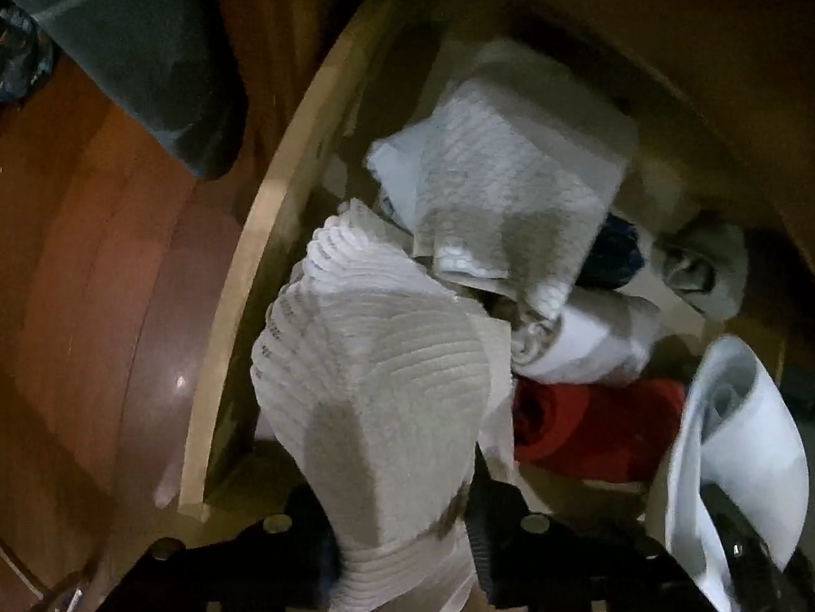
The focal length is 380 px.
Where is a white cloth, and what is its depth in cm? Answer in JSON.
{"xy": [396, 465], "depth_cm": 8.8}
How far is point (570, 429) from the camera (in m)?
0.174
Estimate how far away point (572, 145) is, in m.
0.117
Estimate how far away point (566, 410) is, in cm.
17.2
